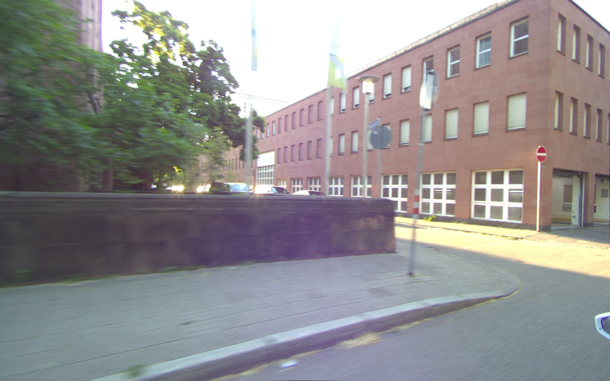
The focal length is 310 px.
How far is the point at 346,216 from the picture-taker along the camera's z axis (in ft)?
21.8

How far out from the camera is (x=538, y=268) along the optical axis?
21.0 ft

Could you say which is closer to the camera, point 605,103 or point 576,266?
point 576,266

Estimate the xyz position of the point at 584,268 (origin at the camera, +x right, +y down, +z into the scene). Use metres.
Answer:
(5.64, 1.48, 6.37)

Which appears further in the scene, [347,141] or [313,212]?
[347,141]

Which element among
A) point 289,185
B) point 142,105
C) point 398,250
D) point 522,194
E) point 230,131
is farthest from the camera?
point 289,185

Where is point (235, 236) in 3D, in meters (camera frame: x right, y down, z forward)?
(-1.24, 0.73, 5.41)

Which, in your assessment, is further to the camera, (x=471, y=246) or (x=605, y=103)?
(x=605, y=103)

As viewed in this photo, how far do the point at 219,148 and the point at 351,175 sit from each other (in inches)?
558

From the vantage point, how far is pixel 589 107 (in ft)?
48.7

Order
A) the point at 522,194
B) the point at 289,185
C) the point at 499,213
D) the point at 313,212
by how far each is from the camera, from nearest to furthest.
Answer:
the point at 313,212
the point at 522,194
the point at 499,213
the point at 289,185

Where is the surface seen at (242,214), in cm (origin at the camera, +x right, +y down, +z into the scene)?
(-114, 37, 547)

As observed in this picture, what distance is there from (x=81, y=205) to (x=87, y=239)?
0.46 m

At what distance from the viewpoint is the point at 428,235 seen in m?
10.6

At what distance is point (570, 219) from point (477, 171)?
534 centimetres

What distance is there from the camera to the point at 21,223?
12.9ft

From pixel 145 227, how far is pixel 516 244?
31.4 ft

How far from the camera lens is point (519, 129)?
1299cm

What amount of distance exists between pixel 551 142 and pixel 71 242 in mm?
15961

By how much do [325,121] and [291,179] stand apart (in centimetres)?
2265

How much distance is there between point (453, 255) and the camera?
7773mm

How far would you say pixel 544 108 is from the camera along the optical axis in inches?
511

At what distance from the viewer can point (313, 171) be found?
26485mm
